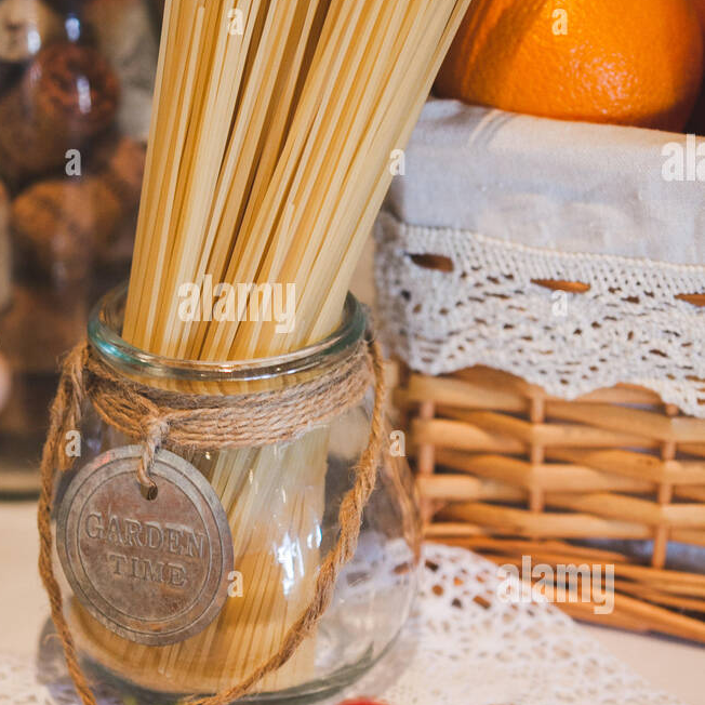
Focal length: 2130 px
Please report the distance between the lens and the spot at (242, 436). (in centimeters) Close to 47.8cm.
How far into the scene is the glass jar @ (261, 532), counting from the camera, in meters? It's 0.492m away.
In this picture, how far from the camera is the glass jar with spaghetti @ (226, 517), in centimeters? Estimated at 48.3cm.
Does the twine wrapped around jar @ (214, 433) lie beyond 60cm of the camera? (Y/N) N
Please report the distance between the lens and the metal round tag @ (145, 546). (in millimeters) Maybe 488mm.
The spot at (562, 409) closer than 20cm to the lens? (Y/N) N
